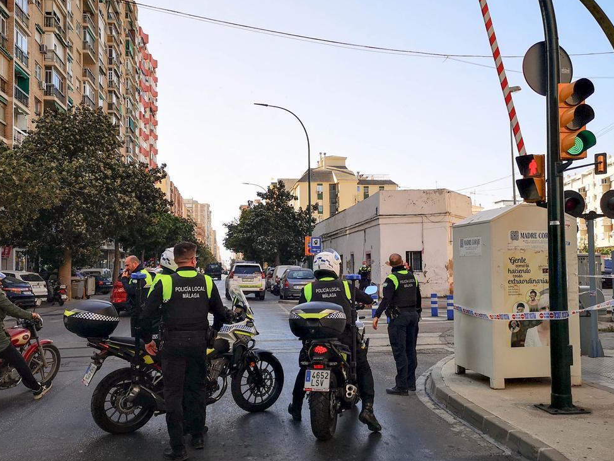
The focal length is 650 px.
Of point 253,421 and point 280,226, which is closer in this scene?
point 253,421

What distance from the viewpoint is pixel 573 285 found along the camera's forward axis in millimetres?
8055

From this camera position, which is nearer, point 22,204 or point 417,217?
point 22,204

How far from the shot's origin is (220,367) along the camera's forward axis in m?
6.54

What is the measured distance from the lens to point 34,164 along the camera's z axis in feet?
86.2

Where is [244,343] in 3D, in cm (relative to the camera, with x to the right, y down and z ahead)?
(-65, 117, 675)

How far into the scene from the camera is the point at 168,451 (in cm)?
529

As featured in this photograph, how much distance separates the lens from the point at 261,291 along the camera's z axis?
32144 mm

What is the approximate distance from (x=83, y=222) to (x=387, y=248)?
14.4m

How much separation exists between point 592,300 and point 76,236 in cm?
2467

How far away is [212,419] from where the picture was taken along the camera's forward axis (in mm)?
6648

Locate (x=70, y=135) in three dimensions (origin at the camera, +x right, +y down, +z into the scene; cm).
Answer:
(-1142, -461, 3120)

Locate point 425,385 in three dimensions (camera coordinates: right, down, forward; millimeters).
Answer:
(1594, 2071, 8694)

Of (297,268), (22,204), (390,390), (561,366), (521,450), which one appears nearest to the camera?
(521,450)

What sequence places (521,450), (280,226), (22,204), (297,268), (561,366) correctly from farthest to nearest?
(280,226)
(297,268)
(22,204)
(561,366)
(521,450)

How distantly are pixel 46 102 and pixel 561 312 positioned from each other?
45193mm

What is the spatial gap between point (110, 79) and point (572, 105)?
65.4 m

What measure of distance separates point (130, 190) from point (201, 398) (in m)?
28.5

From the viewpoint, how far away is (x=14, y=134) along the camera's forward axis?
126ft

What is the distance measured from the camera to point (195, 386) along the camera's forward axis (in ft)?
18.2

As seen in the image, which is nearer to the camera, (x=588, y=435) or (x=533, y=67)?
(x=588, y=435)

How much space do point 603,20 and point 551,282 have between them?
4109mm

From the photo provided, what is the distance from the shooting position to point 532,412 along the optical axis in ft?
21.4
